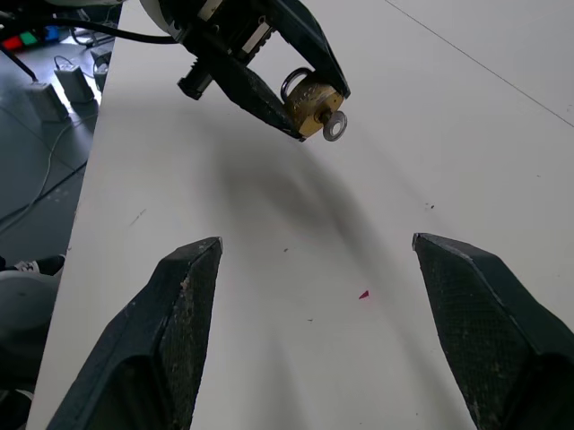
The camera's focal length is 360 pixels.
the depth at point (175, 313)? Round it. The camera is 0.07 metres from point (175, 313).
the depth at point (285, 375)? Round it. The camera is 0.16 metres from point (285, 375).
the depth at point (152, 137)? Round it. The camera is 0.28 metres from point (152, 137).
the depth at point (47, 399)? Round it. The camera is 0.16 metres from point (47, 399).
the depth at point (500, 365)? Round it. The camera is 0.06 metres from point (500, 365).
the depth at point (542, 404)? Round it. The camera is 0.06 metres from point (542, 404).
